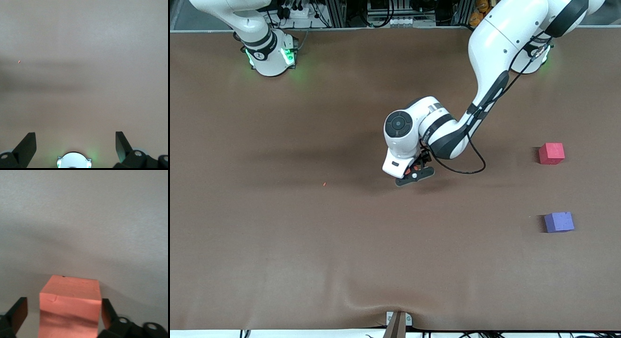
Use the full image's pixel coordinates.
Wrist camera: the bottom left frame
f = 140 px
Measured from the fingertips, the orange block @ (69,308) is 36 mm away.
